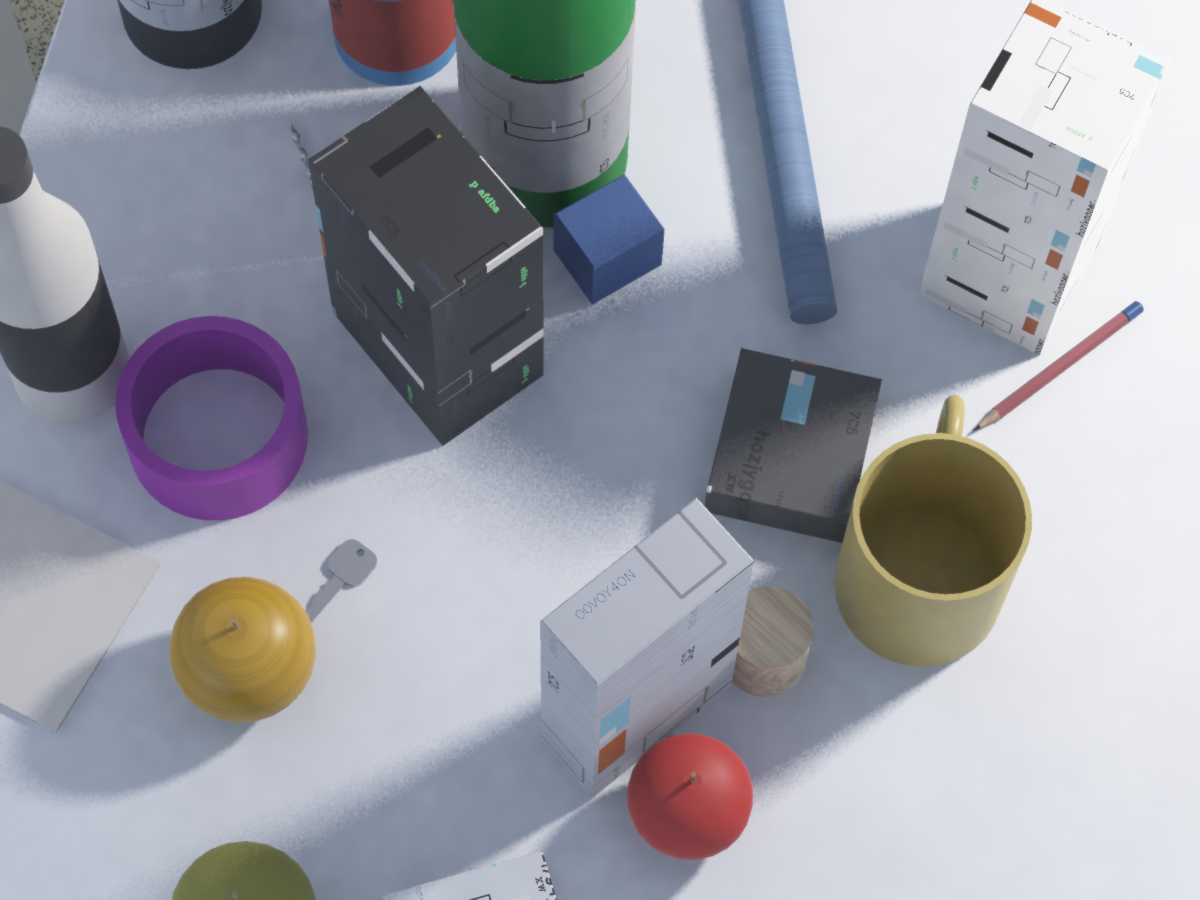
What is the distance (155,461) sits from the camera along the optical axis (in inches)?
56.34

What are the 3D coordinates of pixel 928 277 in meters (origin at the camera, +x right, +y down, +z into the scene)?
(0.169, -0.089, 1.503)

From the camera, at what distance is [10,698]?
1.430 meters

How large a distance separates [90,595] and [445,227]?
27.3 cm

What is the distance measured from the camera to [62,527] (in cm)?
146.5

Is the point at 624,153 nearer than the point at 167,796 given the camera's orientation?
No

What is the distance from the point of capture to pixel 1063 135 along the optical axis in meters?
1.333

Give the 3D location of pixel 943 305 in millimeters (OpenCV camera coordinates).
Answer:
(179, -75, 1521)

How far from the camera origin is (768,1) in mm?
1563

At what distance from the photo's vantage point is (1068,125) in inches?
52.56

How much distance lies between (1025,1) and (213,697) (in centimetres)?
59.0

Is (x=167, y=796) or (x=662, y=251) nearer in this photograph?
(x=167, y=796)

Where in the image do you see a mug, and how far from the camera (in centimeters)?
(932, 543), 146.8 centimeters

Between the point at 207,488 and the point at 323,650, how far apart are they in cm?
9.9

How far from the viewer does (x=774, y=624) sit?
140.7cm

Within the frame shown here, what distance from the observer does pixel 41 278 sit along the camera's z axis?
4.435ft

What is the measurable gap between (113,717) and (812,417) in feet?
1.237
